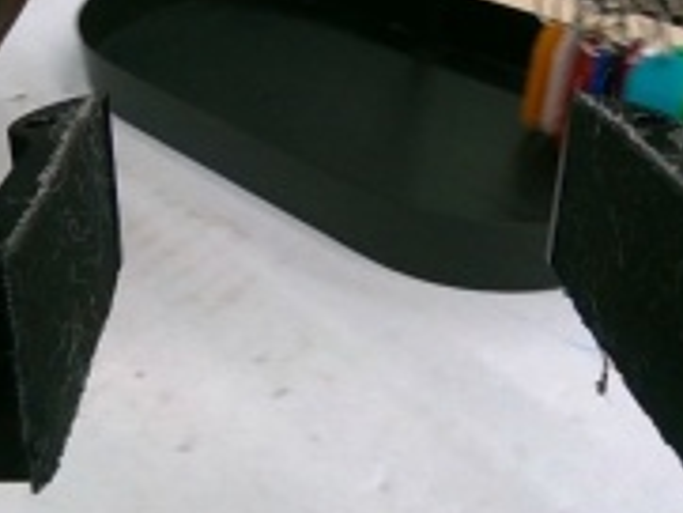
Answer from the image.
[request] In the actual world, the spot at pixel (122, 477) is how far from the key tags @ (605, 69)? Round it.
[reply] The real-world distance between the spot at pixel (122, 477) and the key tags @ (605, 69) is approximately 21 centimeters.
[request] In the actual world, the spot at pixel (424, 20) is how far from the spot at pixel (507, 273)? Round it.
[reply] The real-world distance between the spot at pixel (424, 20) and the spot at pixel (507, 273) is approximately 17 centimeters.
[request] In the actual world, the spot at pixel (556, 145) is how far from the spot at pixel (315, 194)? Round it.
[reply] The real-world distance between the spot at pixel (556, 145) and the spot at pixel (315, 194) is approximately 12 centimeters.
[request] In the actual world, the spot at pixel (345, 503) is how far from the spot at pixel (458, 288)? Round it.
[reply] The real-world distance between the spot at pixel (345, 503) and the spot at pixel (458, 288) is approximately 9 centimeters.
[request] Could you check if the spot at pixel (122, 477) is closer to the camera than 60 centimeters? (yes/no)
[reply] Yes.
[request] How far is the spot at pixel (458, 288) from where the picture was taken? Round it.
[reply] The camera's distance to the spot at pixel (458, 288) comes out to 28 centimeters.
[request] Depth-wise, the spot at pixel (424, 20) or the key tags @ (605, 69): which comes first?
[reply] Of the spot at pixel (424, 20) and the key tags @ (605, 69), nearest the camera position is the key tags @ (605, 69).
